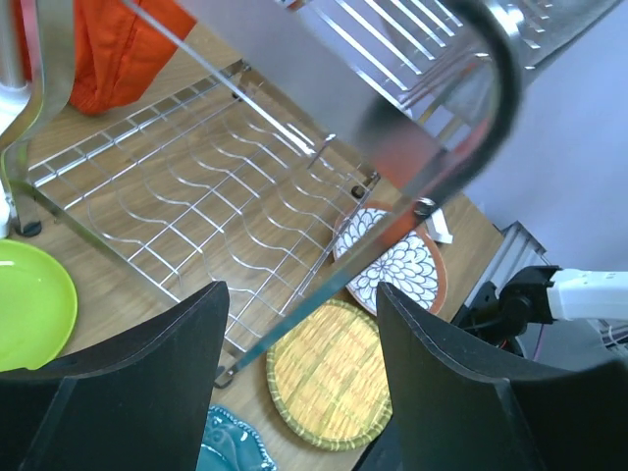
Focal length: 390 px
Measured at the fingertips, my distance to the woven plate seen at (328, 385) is 354 mm.
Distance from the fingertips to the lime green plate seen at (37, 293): 354 mm.
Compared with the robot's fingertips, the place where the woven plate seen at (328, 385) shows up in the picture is lower.
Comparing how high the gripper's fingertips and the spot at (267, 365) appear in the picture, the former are higher.
